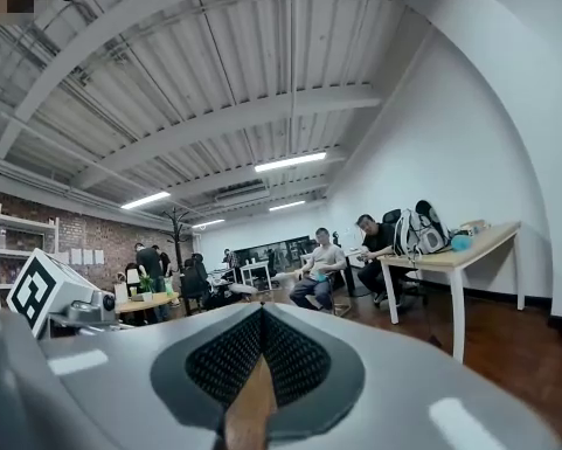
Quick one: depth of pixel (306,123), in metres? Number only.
2.747

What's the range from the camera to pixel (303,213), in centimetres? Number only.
527.0

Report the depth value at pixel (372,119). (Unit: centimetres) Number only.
239.4

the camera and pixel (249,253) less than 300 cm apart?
Nope

